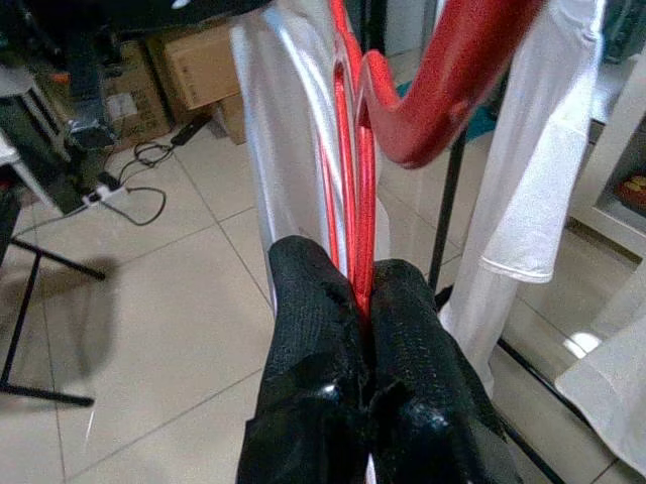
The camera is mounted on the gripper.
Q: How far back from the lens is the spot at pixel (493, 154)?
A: 0.660 metres
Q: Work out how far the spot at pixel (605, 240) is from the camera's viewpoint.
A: 1.139 metres
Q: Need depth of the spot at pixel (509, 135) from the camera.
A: 0.598 metres
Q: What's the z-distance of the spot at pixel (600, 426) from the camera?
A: 0.634 metres
